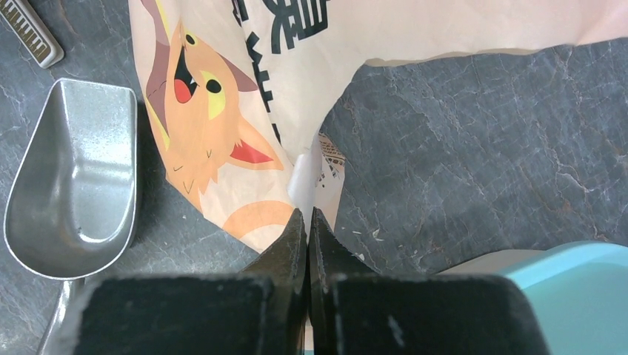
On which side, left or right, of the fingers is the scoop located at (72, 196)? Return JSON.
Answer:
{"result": "left"}
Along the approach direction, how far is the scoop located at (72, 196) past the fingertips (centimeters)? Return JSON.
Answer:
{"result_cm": 6.7}
